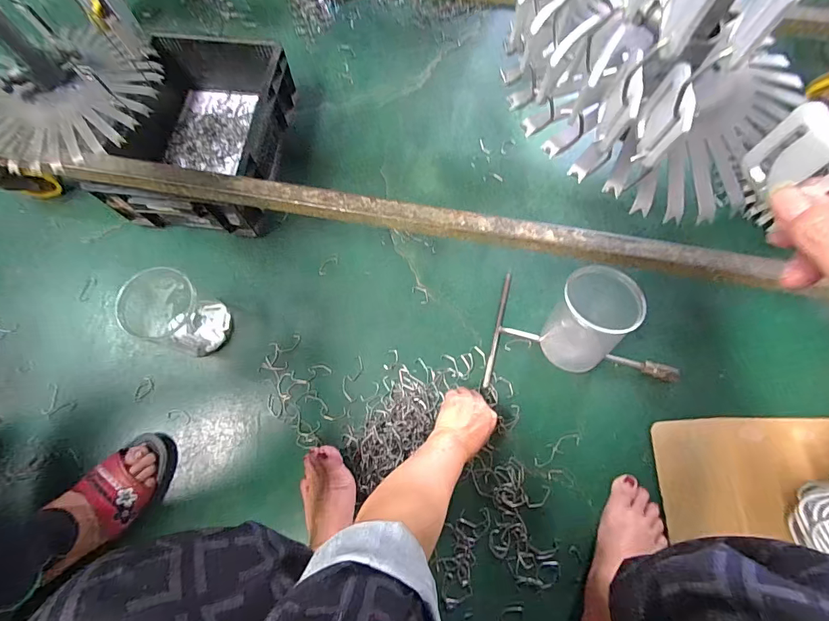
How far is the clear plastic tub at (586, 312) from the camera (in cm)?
57.4
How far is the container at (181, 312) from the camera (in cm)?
59.8
